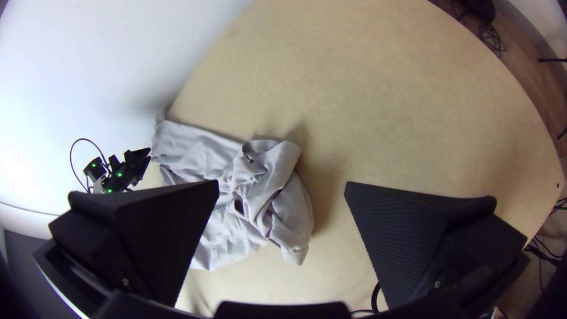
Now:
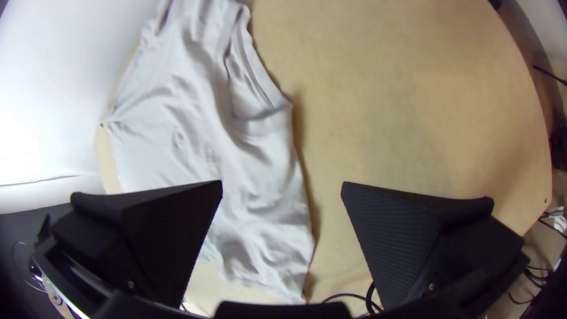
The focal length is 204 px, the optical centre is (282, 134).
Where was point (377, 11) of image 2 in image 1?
[360, 63]
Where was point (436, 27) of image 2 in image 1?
[410, 62]
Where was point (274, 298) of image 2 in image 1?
hidden
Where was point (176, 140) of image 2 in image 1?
hidden
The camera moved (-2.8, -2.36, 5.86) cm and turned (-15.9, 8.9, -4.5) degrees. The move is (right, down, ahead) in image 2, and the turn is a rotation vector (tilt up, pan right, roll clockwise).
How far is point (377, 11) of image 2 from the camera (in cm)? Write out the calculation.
Match in image 1: (360, 63)
Lens distortion: too large to triangulate
Estimated depth ≈ 19.0 cm
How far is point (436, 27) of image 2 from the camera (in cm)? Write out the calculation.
Match in image 1: (410, 62)
Lens distortion: too large to triangulate
Estimated depth ≈ 16.2 cm
